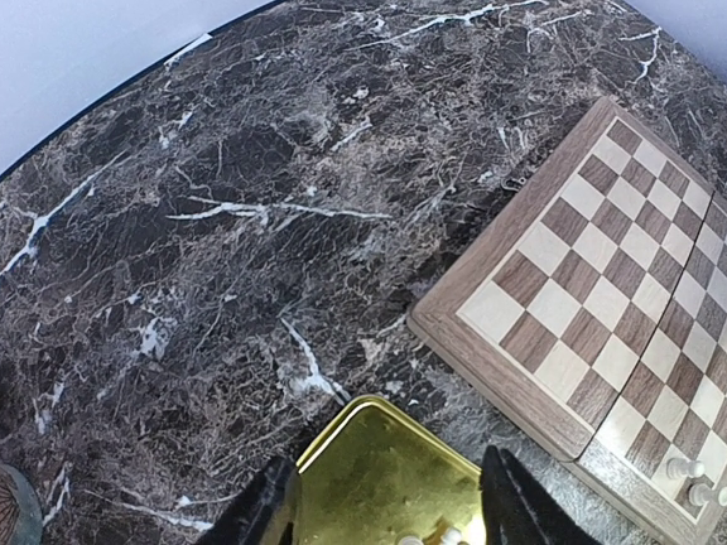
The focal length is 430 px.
Along the direction of approach, how far does the checkered wooden chessboard @ (607, 312) lie ahead of the tips? (Unit: mm) Reply in plain English. Looks like 164mm.
Which direction, left or right, aligns the end effector with the pawn @ (679, 468)? Reply in plain English. Pretty sure it's right.
Can you confirm the checkered wooden chessboard @ (607, 312) lies to the right of the end effector? True or false? True
To get the tool pointing straight at the gold tray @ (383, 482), which way do I go and by how much? (Unit: mm) Reply in plain English. It needs 2mm left and 143mm down.
How far back from the lens is the pawn @ (679, 468)? (Unit: mm) Reply in plain English. It's 213mm away.
40mm forward along the gripper axis — would that still leave it short of the gold tray? True or false? True
Based on the hand-eye camera, up or down to aim at the pawn @ (679, 468)? Reply in plain English. Shift down.
